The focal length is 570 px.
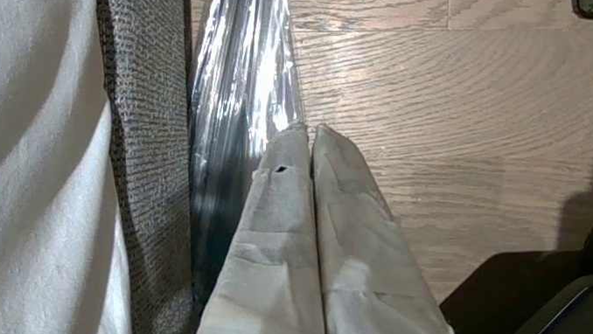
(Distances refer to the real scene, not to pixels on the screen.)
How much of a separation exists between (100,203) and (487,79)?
48.1 centimetres

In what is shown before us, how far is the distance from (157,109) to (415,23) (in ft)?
1.11

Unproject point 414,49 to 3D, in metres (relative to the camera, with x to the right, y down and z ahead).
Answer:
(0.122, -0.123, 0.606)

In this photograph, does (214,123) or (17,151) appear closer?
(17,151)

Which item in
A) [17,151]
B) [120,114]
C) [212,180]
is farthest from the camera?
[212,180]

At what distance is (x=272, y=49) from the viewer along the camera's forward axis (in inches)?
22.55

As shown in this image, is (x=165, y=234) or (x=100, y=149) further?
(x=165, y=234)

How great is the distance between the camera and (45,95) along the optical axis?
19.5 centimetres

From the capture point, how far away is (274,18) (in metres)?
0.57

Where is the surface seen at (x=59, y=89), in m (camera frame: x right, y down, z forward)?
(-0.088, -0.029, 0.204)

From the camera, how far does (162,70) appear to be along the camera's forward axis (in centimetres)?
37.6

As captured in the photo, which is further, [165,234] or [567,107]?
[567,107]

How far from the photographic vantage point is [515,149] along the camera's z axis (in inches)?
24.56

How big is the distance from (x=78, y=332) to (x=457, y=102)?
1.607 feet

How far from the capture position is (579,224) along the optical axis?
0.64 m

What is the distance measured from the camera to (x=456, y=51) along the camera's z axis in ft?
1.99

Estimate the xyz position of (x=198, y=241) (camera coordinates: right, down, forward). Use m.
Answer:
(-0.097, 0.074, 0.557)

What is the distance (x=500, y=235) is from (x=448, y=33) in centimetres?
22.7

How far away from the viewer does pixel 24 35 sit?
183 mm

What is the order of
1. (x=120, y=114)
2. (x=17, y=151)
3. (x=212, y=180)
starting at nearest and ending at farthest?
1. (x=17, y=151)
2. (x=120, y=114)
3. (x=212, y=180)

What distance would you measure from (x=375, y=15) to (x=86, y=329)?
46.6 cm

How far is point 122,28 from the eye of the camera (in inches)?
11.54

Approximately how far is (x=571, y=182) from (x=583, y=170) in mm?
18
